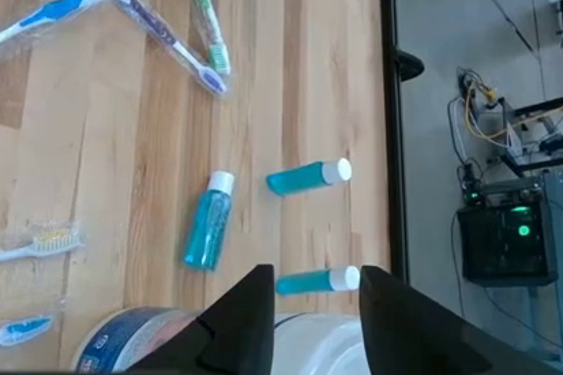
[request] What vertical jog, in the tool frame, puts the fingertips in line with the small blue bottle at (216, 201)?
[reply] down by 7.9 cm
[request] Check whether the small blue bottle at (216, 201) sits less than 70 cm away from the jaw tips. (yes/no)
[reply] yes
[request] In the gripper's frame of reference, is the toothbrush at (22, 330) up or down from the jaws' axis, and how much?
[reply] down by 11.9 cm
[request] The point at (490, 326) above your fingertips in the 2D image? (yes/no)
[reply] no
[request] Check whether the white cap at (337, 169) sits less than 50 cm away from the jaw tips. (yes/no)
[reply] yes
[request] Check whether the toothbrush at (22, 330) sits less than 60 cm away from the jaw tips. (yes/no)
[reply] yes
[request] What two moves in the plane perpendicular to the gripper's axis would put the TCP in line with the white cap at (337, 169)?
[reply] right by 4.8 cm; down by 5.9 cm
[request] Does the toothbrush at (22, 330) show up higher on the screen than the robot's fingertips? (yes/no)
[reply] no
